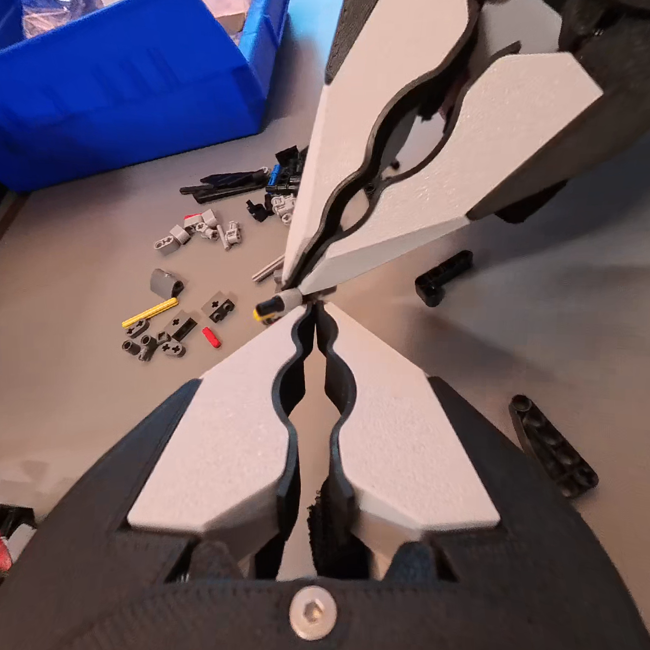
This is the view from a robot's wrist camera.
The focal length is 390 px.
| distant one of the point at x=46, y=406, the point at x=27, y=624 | The point at x=46, y=406 |
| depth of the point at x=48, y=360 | 25.5 cm |
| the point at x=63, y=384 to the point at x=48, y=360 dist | 2.8 cm |
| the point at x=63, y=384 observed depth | 24.0 cm |
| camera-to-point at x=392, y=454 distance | 7.4 cm |
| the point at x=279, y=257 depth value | 23.1 cm |
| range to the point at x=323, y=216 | 12.5 cm |
